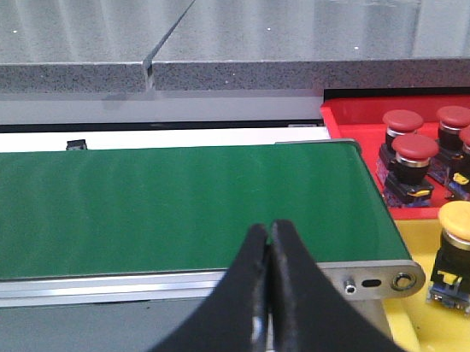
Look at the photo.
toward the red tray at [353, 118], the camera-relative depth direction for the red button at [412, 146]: farther
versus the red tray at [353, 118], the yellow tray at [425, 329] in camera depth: closer
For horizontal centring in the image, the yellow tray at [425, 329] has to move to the left.
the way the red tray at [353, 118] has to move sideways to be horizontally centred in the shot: left.
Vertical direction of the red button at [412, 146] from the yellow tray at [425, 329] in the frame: up
